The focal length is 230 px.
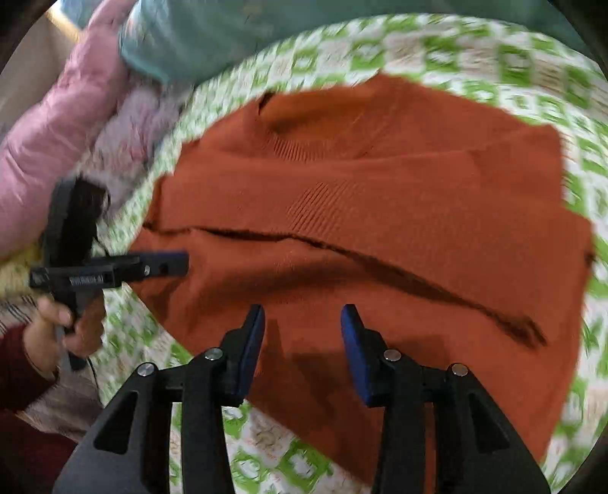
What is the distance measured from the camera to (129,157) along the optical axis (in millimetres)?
415

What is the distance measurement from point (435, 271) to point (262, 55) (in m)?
0.363

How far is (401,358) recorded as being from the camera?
2.80 inches

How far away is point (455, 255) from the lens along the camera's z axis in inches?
4.34

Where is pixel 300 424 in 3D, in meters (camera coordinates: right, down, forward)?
(-0.001, 0.110, 0.119)

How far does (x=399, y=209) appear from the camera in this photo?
13.4 cm

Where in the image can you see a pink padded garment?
(57, 133)

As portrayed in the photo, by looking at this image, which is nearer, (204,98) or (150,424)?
(150,424)

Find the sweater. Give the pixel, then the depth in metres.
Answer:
[380, 190], 0.145 metres

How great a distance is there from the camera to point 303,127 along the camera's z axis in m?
0.204

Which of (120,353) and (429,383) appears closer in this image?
(429,383)

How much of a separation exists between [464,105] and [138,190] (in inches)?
23.20

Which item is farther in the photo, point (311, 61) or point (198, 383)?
point (311, 61)

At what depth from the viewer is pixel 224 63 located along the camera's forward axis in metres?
0.317

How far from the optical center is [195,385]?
6.0cm

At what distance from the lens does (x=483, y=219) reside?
105 millimetres

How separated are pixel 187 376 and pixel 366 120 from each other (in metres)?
0.207

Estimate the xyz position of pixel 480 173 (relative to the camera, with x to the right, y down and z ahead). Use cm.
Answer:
(11.6, -5.1, 11.2)

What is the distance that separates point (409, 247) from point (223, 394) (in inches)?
4.55
